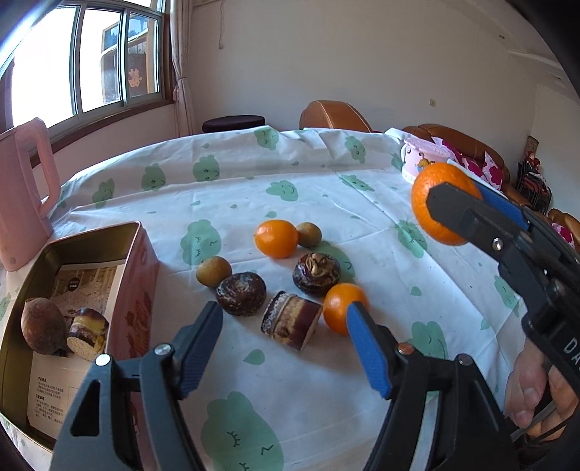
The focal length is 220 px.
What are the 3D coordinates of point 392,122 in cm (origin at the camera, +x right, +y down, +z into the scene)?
(128.9, -149.4, 209.3)

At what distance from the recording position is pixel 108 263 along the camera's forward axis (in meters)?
0.184

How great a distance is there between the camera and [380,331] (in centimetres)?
8.4

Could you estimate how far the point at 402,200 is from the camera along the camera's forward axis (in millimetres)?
312

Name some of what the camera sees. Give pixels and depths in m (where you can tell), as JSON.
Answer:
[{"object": "pink tin", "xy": [140, 290], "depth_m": 0.139}, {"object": "brown round fruit", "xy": [38, 324]}]

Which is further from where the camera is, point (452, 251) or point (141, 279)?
point (452, 251)

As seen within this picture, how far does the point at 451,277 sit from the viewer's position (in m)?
0.188

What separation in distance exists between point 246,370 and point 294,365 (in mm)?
32

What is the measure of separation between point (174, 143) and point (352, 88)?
2394mm

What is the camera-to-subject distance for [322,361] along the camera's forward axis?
0.133 meters

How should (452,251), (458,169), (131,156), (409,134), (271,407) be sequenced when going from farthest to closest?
(409,134) → (131,156) → (452,251) → (271,407) → (458,169)

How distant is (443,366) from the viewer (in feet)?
0.197

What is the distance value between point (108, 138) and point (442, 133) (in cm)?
318.0

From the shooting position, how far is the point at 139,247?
15.2cm

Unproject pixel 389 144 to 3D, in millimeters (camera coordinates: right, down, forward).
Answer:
(242, -237, 428)

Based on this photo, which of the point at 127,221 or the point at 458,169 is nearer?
the point at 458,169

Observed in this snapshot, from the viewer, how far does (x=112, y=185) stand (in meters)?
0.281

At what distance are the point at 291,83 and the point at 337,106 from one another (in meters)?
1.067
